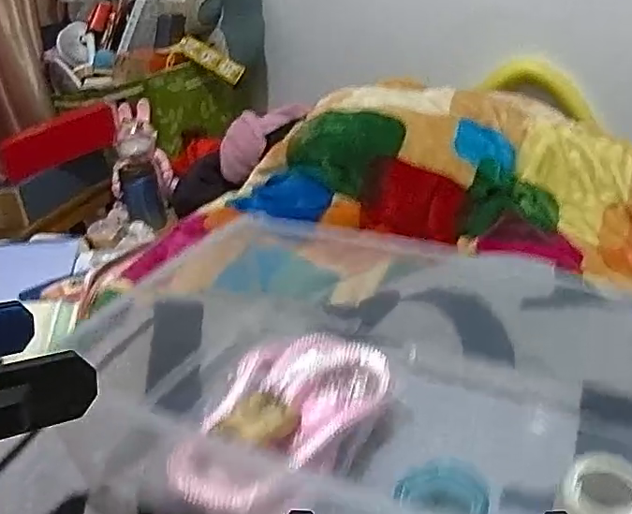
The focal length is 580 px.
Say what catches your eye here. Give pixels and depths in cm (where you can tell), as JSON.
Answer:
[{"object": "clear tape roll", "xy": [605, 490]}, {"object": "blue tape roll", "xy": [441, 490], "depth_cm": 21.6}, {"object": "pink coiled cord", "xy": [314, 384]}, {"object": "small tan block", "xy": [251, 415], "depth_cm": 24.5}]

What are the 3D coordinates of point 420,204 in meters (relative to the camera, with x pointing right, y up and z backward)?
(0.134, 0.070, -0.749)

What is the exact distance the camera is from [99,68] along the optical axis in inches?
71.08

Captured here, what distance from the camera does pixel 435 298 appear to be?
297mm

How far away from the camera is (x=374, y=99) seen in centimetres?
85.9

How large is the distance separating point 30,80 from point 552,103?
1655mm

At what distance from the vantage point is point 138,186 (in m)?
1.195

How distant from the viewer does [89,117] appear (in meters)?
1.227

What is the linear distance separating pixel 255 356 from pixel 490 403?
0.411 feet

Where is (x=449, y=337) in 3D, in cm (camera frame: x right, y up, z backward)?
(7.2, -4.3, -30.5)

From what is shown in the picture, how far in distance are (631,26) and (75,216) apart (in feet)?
4.898

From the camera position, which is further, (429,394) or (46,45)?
(46,45)

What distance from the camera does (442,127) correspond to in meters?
0.788

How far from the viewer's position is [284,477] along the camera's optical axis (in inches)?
6.48

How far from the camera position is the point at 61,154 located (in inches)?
47.99

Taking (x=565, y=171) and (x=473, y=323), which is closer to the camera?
(x=473, y=323)

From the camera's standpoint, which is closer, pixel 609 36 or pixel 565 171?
pixel 565 171

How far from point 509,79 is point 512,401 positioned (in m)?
1.505
